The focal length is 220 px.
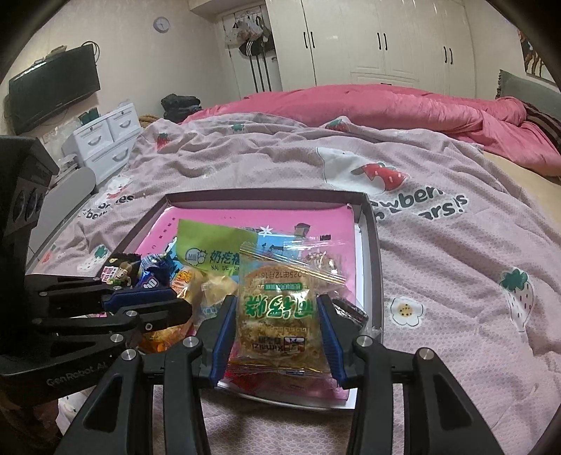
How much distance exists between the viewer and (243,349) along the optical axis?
10.1cm

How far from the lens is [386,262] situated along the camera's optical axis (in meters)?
0.195

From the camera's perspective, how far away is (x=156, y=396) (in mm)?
126

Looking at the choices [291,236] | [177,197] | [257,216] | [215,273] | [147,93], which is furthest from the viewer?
[147,93]

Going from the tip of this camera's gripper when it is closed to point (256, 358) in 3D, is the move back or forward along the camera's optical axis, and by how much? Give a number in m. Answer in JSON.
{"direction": "back", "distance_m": 0.031}

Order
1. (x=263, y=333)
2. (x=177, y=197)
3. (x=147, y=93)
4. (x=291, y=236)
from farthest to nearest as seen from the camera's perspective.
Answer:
(x=147, y=93) > (x=177, y=197) > (x=291, y=236) > (x=263, y=333)

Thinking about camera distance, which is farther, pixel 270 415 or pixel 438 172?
pixel 438 172

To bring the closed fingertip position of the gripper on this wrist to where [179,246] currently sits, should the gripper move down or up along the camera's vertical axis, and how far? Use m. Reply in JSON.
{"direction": "up", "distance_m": 0.035}

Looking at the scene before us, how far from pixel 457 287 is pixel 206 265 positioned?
23.0 centimetres

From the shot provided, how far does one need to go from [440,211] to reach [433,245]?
0.054 metres

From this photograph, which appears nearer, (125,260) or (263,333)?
(263,333)

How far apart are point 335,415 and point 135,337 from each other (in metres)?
0.131

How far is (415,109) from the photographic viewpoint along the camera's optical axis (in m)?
0.462

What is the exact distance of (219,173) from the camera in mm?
381

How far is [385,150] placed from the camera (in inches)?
13.06

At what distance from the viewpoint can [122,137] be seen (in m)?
1.059

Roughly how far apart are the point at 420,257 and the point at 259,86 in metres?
3.375

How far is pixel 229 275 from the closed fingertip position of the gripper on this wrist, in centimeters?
6.8

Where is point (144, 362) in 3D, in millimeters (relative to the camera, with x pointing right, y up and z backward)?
(-53, -47, -64)

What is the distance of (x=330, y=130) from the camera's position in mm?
420

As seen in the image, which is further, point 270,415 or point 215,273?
point 215,273

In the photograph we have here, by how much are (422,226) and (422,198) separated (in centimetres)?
5.6

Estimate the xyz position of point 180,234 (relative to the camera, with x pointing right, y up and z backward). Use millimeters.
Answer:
(-75, 8, -154)

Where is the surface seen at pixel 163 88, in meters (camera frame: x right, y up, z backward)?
(-1.187, 1.634, -1.562)

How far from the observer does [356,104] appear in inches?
19.61

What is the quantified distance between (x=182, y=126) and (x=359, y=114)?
0.547 meters

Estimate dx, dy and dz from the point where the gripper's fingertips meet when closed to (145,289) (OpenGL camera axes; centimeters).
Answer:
(-9.9, 0.3, -0.7)
